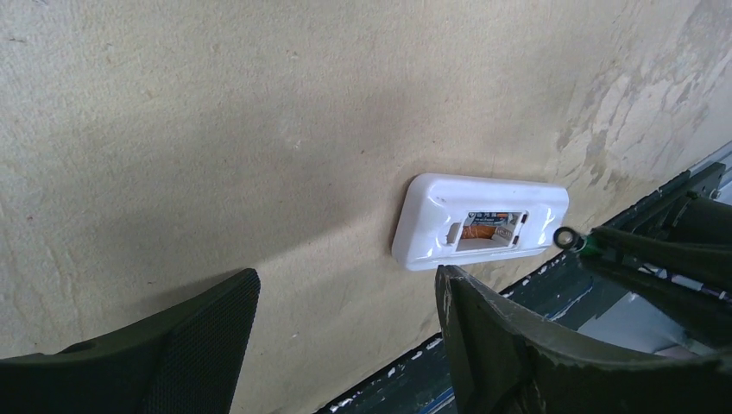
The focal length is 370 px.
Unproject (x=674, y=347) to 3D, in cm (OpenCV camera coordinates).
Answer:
(56.1, 25.4, 67.9)

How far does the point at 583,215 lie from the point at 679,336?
1.964 feet

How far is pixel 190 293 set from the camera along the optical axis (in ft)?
0.46

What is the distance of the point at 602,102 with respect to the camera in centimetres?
24.8

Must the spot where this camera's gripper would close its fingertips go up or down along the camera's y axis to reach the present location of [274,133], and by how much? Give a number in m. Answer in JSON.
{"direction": "up", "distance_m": 0.052}

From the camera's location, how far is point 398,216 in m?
0.18

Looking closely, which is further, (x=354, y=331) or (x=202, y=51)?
(x=354, y=331)

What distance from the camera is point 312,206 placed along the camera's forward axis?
156mm

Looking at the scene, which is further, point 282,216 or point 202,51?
point 282,216

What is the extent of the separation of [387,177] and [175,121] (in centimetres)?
8.9

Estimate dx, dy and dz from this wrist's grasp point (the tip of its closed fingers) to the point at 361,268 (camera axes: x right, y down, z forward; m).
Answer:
(0.003, 0.005, 0.037)

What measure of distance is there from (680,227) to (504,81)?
311mm

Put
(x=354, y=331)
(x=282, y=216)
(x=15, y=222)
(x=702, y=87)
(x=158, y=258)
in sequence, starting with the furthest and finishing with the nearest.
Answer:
(x=702, y=87), (x=354, y=331), (x=282, y=216), (x=158, y=258), (x=15, y=222)

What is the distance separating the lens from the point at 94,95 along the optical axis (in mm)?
103

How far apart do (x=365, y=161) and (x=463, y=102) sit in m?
0.06

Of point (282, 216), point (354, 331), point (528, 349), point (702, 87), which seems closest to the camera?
point (528, 349)

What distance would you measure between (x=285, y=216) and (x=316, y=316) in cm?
5.9

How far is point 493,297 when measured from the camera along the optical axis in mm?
109

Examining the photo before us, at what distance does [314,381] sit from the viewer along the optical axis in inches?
7.86

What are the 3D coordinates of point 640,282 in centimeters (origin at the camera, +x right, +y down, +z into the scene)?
(11.0, 3.0, 15.0)

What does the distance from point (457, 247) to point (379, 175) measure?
57mm

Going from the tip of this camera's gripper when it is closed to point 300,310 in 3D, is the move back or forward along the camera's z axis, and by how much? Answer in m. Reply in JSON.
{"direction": "forward", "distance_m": 0.026}

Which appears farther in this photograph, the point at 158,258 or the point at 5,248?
the point at 158,258

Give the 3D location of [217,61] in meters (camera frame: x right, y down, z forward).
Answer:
(-0.049, -0.047, 0.116)

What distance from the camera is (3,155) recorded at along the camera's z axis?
0.10m

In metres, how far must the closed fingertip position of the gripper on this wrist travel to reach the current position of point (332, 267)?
0.03

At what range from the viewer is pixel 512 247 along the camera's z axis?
0.21m
